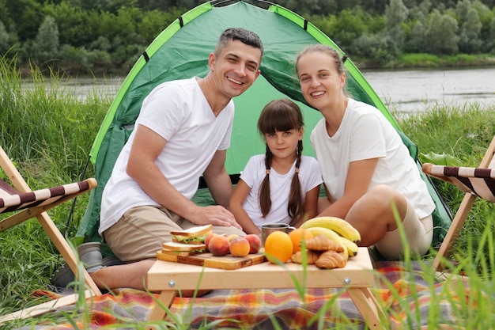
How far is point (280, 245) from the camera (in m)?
1.98
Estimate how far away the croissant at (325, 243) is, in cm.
194.9
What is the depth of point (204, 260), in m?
2.00
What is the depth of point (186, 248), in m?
2.06
